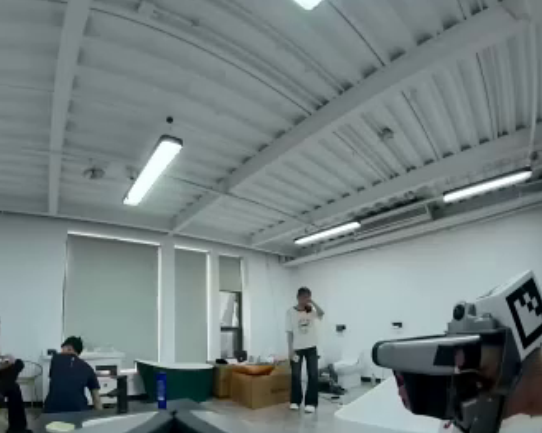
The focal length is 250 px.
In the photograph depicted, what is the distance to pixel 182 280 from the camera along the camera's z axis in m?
4.129

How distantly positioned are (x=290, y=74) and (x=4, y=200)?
3.685m

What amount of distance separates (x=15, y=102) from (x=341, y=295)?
611.4 centimetres

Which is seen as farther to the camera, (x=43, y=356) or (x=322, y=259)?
(x=322, y=259)

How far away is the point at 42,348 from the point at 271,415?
10.895 ft

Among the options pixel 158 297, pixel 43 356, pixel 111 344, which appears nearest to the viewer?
pixel 43 356

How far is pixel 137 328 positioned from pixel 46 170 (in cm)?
269.9

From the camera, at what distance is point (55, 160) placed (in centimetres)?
187.0

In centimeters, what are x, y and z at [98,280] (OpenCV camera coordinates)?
(-256.5, 86.8, 303.4)

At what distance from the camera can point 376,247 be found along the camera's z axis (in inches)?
214.09

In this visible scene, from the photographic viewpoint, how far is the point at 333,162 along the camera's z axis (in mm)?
3271

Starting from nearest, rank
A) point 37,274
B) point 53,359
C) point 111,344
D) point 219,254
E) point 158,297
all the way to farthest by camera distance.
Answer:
point 53,359, point 37,274, point 111,344, point 158,297, point 219,254

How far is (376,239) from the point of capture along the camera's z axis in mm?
5122

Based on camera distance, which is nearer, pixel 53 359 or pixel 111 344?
pixel 53 359

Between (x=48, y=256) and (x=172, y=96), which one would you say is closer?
(x=172, y=96)

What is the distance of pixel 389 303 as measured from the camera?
4.877m

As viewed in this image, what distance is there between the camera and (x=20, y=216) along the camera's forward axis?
2437mm

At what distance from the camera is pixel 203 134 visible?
2.441m

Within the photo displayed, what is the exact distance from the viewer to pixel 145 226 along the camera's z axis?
367.1cm

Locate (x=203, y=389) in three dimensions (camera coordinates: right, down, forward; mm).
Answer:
(-855, 2547, 3007)

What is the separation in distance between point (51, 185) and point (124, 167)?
0.995 metres

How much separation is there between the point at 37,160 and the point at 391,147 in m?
3.947

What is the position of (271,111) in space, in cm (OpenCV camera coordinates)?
(3.4, -94.7, 234.9)
